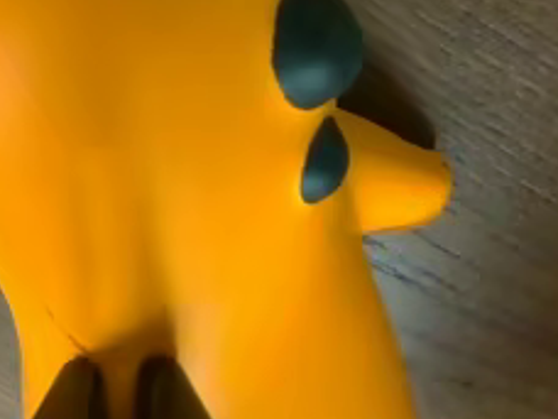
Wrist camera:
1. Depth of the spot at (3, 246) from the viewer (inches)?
3.5 in, roughly.
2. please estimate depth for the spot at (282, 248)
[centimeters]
Approximately 10.4 cm.
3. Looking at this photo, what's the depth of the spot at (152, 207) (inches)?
That's 3.4 in.
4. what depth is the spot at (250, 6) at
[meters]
0.090 m or so.
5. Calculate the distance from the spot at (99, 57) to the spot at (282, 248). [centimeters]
Estimated: 3.6 cm.
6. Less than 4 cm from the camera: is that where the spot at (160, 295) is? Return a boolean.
False
